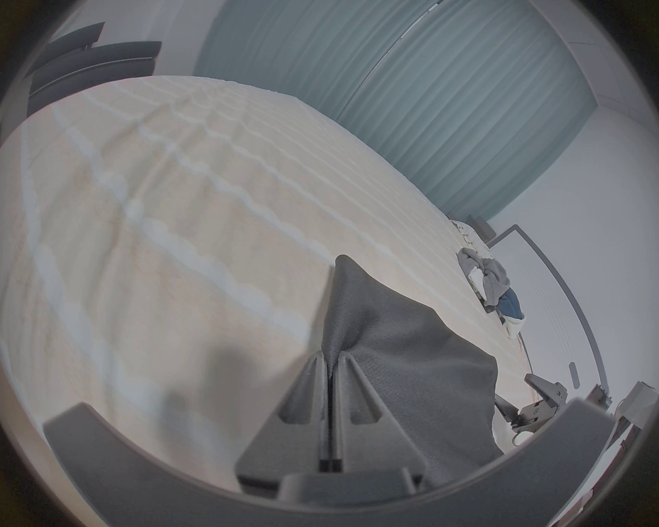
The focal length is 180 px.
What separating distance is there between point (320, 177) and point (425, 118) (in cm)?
145.8

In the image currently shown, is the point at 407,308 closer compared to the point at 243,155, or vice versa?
the point at 407,308

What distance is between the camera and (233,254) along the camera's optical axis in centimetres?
11.3

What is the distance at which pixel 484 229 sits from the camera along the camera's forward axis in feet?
4.399

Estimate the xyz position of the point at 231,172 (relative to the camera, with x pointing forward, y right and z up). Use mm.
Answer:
(157, -100, 93)

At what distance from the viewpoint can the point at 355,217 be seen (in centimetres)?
24.9

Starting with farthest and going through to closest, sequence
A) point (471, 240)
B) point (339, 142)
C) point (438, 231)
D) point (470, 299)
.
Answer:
1. point (471, 240)
2. point (438, 231)
3. point (339, 142)
4. point (470, 299)

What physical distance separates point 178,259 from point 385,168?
0.896 meters

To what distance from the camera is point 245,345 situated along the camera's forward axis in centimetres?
8.6

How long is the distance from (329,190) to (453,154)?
1578mm

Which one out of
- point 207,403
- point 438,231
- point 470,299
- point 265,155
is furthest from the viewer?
point 438,231

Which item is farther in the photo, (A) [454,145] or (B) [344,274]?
(A) [454,145]

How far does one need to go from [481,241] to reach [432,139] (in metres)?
0.876

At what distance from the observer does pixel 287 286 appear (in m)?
0.124

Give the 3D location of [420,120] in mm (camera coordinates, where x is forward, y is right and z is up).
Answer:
(1049, 710, 1104)

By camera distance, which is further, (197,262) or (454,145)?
(454,145)

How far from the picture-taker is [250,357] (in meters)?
0.084

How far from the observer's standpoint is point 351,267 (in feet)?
0.488

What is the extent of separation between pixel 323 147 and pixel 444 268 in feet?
1.334

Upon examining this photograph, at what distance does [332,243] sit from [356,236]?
1.98 inches

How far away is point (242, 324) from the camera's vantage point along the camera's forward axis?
92 millimetres

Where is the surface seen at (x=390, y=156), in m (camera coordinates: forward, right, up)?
(1.299, 0.509, 0.889)

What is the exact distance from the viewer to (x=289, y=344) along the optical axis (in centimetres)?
10.1
